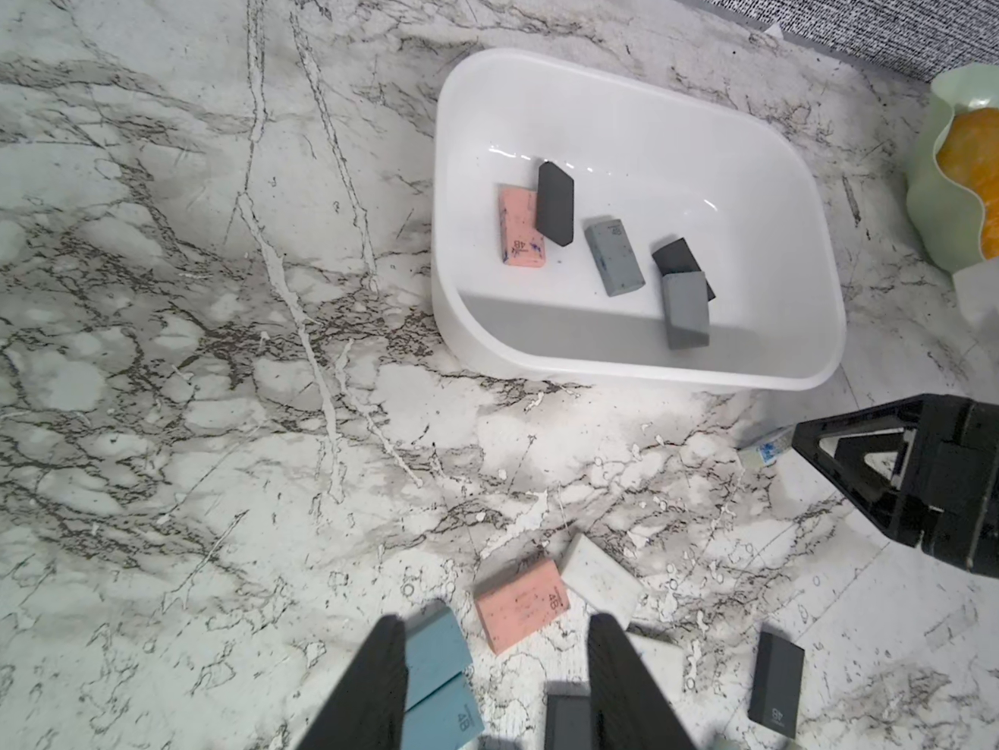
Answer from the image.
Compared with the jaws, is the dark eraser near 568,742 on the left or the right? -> My answer: right.
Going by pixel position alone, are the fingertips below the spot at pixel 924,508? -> Yes.
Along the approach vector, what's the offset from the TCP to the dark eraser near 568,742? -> Roughly 0.071 m.
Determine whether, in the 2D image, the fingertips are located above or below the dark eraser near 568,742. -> In the 2D image, the fingertips are above the dark eraser near 568,742.
